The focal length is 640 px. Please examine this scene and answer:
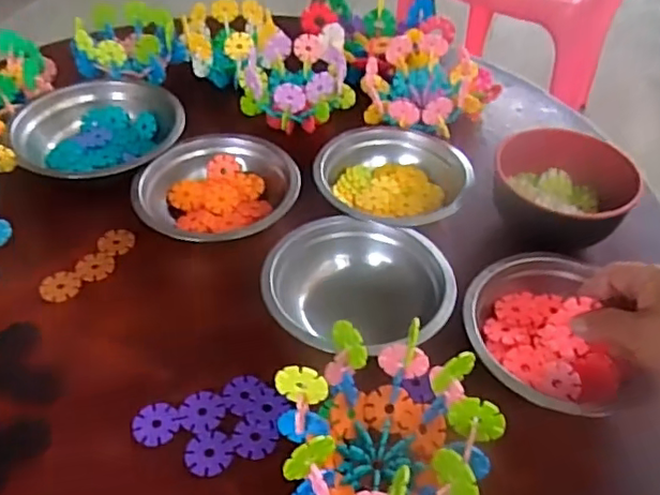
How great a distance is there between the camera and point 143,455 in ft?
1.41

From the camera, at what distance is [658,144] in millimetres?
1474

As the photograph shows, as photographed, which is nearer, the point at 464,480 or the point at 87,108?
the point at 464,480

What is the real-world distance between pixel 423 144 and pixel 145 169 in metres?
0.26

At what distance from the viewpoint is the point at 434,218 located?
56.7 centimetres

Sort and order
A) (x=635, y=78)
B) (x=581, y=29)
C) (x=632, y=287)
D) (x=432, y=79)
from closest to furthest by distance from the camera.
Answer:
(x=632, y=287), (x=432, y=79), (x=581, y=29), (x=635, y=78)

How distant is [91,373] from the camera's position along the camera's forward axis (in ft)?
1.55

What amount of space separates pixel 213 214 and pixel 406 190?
18.2cm

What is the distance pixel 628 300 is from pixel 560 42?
3.054 feet

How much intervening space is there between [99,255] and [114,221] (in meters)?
0.07

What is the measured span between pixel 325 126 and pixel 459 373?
37.5 cm

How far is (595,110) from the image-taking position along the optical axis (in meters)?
1.58

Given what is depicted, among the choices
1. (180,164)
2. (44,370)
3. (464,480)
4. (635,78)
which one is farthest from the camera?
(635,78)

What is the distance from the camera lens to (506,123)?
2.238 feet

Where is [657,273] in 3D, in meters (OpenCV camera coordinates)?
(0.204, 0.016, 0.397)

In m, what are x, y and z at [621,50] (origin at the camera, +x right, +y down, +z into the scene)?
(0.697, -0.469, 1.522)

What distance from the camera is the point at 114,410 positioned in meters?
0.45

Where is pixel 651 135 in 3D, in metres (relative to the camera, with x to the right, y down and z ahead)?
(0.749, -0.260, 1.484)

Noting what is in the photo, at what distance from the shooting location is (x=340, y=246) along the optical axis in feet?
1.67

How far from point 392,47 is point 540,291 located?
31.4 centimetres

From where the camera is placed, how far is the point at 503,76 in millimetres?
740

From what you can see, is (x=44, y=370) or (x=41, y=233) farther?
(x=41, y=233)

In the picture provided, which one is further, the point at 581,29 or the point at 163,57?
the point at 581,29
